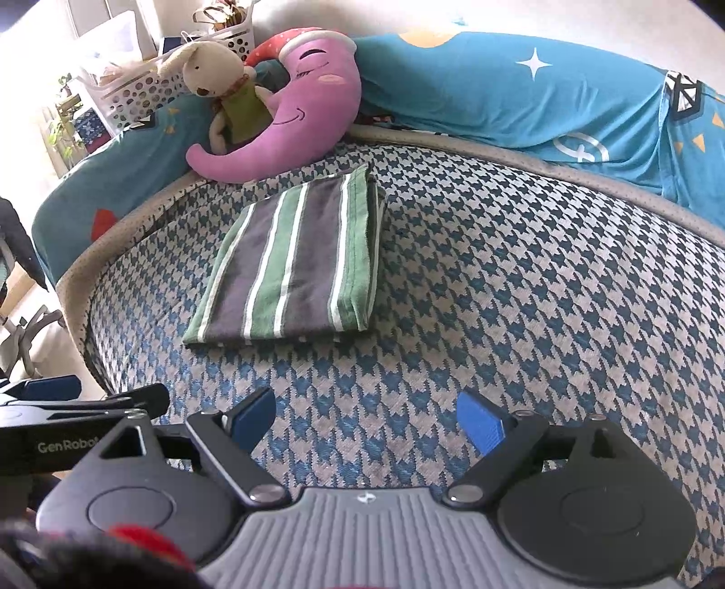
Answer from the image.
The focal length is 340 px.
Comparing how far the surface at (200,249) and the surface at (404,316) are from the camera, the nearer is the surface at (404,316).
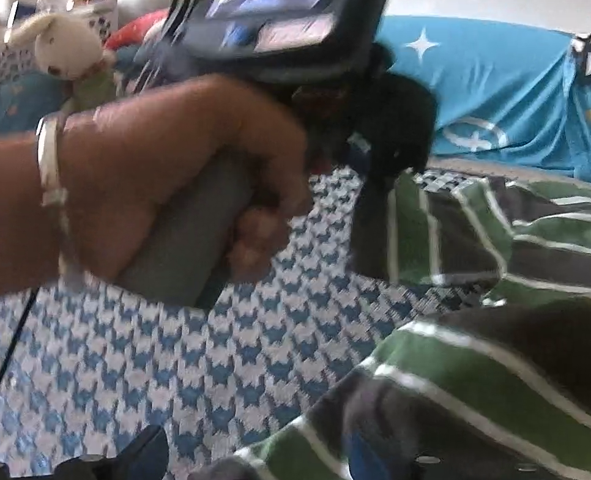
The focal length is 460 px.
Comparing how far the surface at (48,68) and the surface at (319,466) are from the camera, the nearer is the surface at (319,466).
